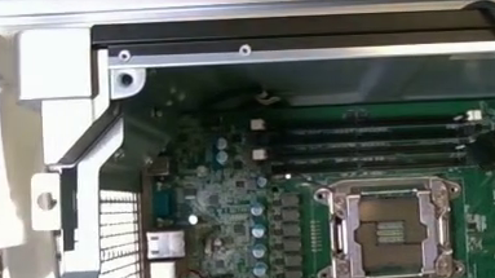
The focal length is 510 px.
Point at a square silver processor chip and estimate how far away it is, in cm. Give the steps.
Position in the image: (390, 235)
Opposite edges: (330, 235), (450, 230)
Span in pixels = sqrt((450 - 330)^2 + (235 - 230)^2) = 120 px
True span: about 8.4 cm
Distance from the camera = focal length * true span / span in pixels = 510 * 8.4 / 120 = 35.7 cm
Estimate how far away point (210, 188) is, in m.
0.361
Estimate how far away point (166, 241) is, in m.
0.330
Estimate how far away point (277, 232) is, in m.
0.359
